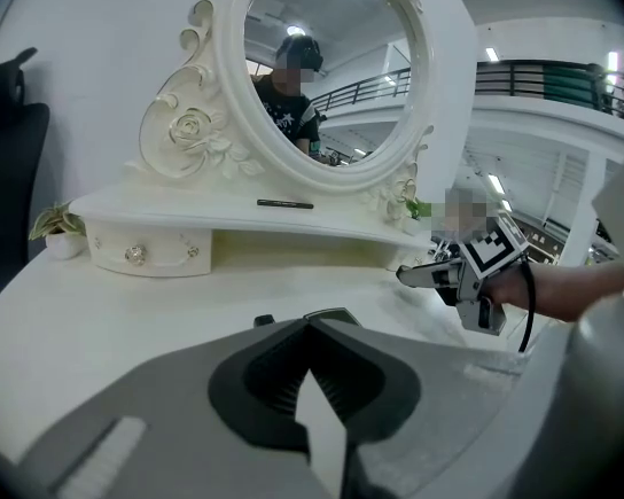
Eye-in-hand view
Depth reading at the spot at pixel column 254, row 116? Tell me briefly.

The spot at pixel column 254, row 116 sits about 21.9 cm away.

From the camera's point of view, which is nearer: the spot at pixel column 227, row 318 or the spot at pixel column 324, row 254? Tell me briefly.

The closer one is the spot at pixel column 227, row 318.

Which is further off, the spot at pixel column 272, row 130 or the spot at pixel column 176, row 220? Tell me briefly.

The spot at pixel column 272, row 130 is more distant.

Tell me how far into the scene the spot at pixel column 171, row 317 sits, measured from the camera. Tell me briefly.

Roughly 14.6 cm.

